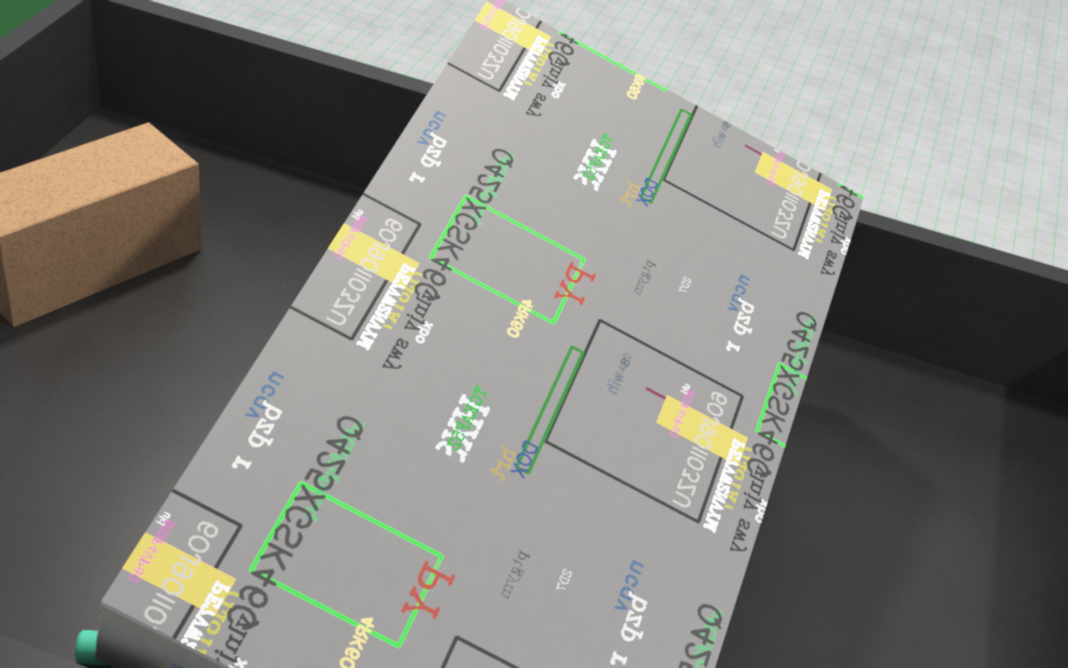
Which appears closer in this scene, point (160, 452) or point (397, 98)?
point (160, 452)

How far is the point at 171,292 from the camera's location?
0.67 meters

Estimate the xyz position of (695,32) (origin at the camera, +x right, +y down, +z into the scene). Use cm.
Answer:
(28.1, -52.4, 230.1)

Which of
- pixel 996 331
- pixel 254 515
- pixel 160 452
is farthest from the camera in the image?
pixel 996 331

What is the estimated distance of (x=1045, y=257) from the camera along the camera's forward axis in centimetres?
192.5

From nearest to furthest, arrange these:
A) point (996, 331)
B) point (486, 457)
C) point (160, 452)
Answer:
point (486, 457) < point (160, 452) < point (996, 331)

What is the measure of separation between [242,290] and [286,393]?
0.23m

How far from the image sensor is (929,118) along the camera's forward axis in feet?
7.17

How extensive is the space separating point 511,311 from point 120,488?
0.20 metres

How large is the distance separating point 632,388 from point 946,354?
0.27 meters

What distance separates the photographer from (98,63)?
76.1 cm

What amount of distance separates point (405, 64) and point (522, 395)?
1.68 meters

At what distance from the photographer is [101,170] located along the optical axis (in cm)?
64.2

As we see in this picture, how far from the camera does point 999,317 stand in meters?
0.68

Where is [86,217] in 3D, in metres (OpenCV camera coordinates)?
(-0.212, -0.055, 0.626)

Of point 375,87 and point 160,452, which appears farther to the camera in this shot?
point 375,87

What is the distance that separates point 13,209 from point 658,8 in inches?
73.80

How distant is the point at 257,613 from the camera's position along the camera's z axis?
1.360 ft

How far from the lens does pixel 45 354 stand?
621mm

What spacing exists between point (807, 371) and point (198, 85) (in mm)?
401

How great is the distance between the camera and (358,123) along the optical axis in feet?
2.39

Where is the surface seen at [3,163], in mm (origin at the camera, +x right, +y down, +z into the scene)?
(-282, -91, 703)
